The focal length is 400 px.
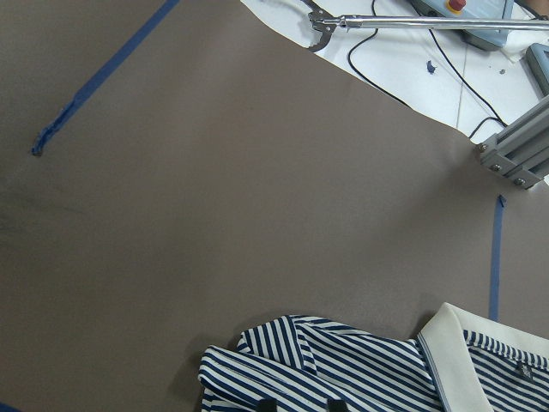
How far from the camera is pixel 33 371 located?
0.746ft

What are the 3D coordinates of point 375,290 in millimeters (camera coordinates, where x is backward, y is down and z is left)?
(-328, 67, -82)

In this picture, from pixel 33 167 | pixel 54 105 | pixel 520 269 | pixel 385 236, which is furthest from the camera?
pixel 520 269

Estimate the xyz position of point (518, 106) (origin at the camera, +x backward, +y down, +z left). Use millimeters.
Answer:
(-734, -189, -449)

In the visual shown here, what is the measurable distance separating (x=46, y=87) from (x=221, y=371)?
0.825ft

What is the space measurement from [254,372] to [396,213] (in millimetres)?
200

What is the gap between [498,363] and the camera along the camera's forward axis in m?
0.333

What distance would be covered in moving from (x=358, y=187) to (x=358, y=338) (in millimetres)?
142

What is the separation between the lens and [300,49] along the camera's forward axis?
0.433 metres

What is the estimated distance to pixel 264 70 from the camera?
1.311 feet

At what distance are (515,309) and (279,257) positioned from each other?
0.234 meters

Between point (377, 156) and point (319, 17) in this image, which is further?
point (319, 17)

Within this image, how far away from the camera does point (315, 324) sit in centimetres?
29.1

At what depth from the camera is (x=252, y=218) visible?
320 mm

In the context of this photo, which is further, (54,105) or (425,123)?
(425,123)

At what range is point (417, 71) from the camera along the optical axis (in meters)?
0.676

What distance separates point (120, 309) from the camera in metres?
0.258

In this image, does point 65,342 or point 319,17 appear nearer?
point 65,342

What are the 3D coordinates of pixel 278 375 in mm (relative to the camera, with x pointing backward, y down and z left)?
(-258, 108, -2)

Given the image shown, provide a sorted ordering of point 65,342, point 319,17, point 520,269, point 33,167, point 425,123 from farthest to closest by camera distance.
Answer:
1. point 319,17
2. point 425,123
3. point 520,269
4. point 33,167
5. point 65,342

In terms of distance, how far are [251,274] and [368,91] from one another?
25.6 cm

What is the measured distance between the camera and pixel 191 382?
252 mm

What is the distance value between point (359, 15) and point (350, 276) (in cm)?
54.7
